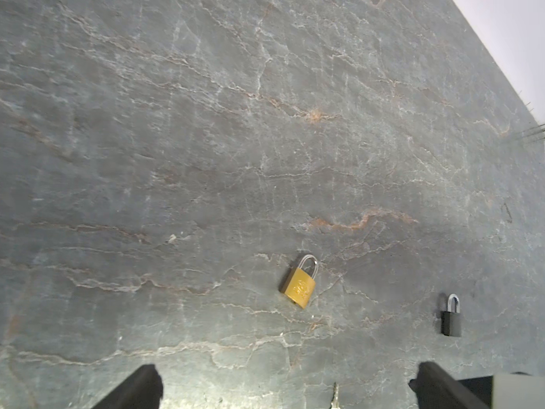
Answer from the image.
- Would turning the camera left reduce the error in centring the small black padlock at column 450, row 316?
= no
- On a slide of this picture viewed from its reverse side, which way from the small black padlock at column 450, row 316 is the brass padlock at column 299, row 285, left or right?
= right
